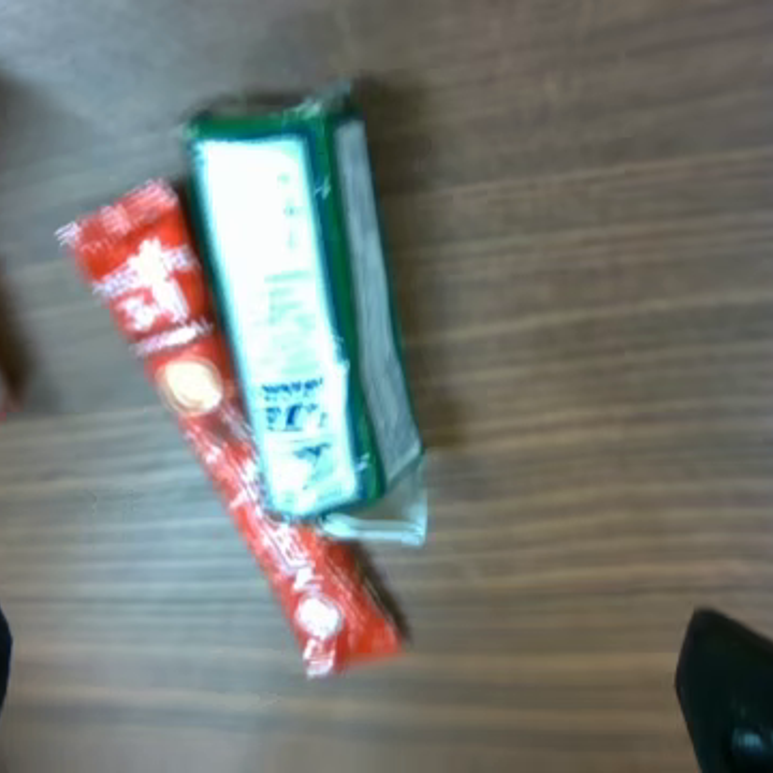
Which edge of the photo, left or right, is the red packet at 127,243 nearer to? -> left
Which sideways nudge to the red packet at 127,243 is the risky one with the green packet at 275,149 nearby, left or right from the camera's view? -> right
